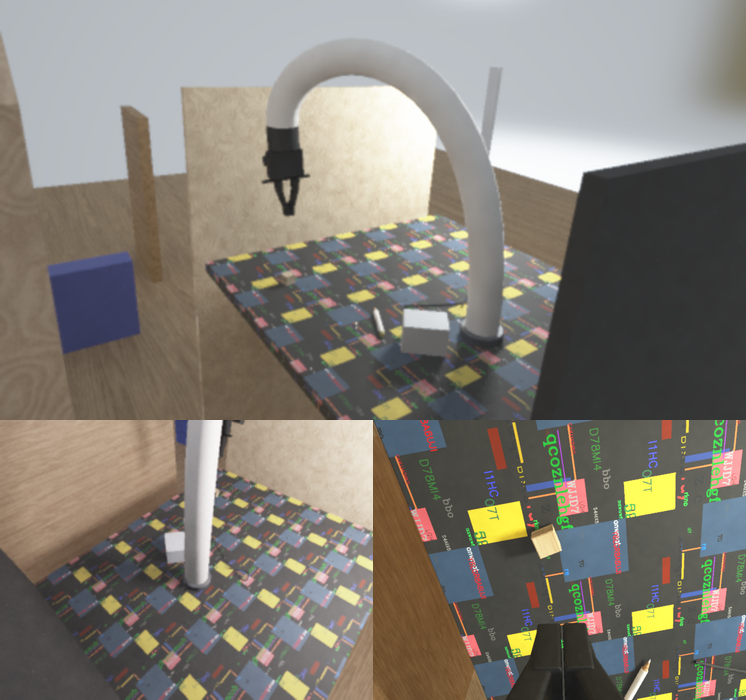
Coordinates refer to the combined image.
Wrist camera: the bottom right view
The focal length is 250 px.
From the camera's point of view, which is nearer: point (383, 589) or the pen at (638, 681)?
The pen at (638, 681).
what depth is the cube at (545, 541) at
Roughly 10.1in.
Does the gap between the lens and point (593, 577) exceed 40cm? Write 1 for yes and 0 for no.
0
